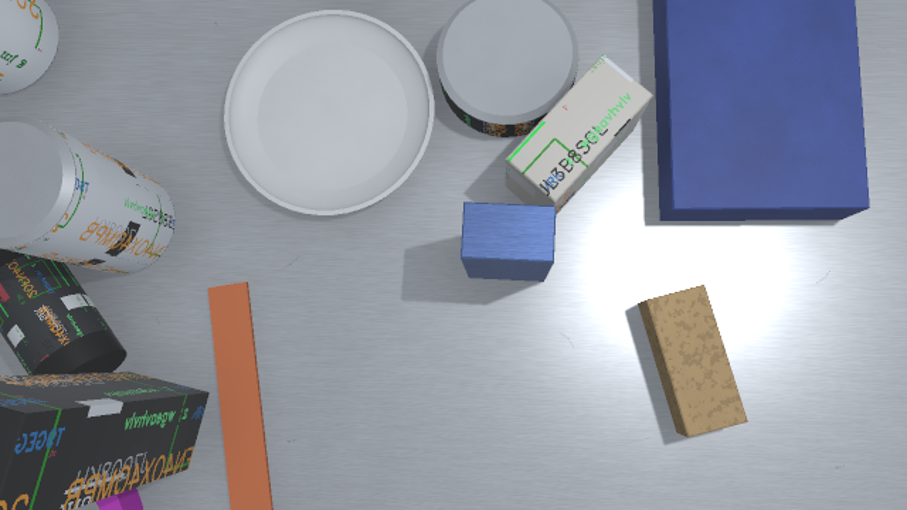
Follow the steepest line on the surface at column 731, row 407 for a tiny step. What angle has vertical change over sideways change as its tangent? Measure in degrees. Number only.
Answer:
0
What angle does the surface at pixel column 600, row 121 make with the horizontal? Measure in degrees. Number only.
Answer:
0
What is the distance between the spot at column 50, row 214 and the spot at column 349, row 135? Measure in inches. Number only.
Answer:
7
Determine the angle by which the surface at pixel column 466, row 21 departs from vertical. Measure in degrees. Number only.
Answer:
90
